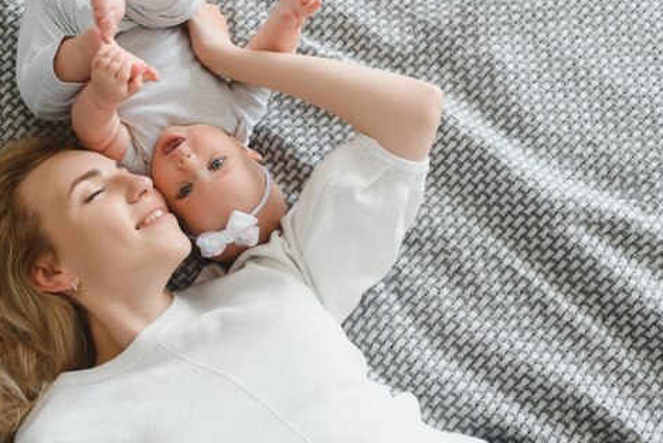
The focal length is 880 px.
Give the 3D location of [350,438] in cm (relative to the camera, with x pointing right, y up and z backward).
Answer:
(2, -27, -110)

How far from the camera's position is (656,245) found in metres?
1.29

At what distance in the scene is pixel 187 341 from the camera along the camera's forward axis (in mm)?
1130

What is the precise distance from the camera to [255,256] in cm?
121

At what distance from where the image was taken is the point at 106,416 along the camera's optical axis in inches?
42.9

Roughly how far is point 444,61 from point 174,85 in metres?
0.42

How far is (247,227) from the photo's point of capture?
1.14 m

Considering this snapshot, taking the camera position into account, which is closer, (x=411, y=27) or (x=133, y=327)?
(x=133, y=327)

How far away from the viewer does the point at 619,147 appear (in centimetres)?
134

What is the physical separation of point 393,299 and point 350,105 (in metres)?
0.30

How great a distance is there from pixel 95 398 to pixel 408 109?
543 millimetres

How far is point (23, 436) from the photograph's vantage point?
1.09 meters

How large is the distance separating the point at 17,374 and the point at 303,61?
1.86 ft

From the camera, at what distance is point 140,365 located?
3.69 ft

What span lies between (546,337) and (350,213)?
36cm

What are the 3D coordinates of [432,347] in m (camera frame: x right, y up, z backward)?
(0.15, -0.18, -1.27)

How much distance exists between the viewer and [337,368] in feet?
3.70

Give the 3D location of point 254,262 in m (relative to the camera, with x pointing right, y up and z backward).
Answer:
(-0.11, -0.06, -1.21)
